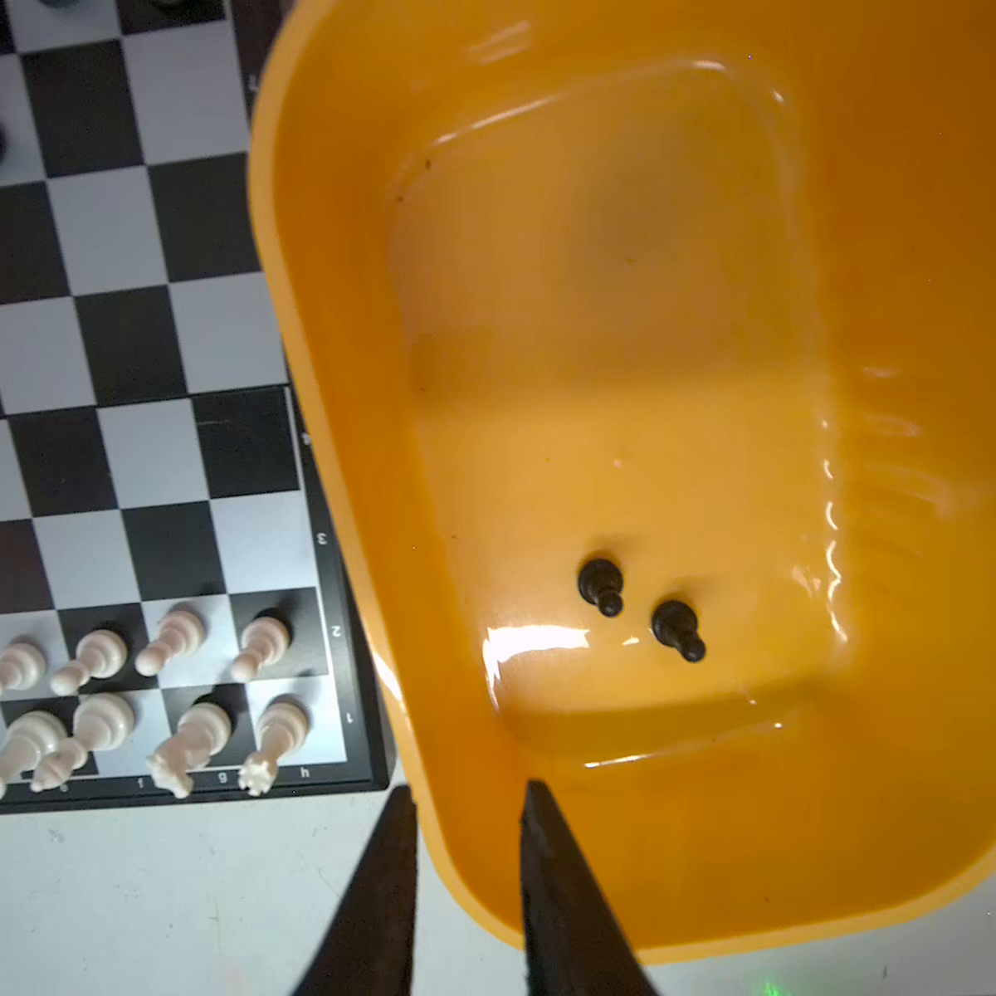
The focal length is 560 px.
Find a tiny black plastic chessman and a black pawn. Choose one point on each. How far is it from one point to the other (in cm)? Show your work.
Tiny black plastic chessman: at (599, 575), depth: about 19.1 cm
Black pawn: at (671, 617), depth: about 19.4 cm
Gap across the image: about 2.9 cm
Depth gap = 19.4 - 19.1 = 0.3 cm
Total distance = sqrt(gap across the image^2 + depth gap^2) = sqrt(2.9^2 + 0.3^2) = 2.9 cm
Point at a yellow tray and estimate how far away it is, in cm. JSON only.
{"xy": [660, 251], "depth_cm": 17.6}
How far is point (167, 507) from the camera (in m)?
0.19
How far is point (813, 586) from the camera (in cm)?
19.6
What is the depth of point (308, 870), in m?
0.24
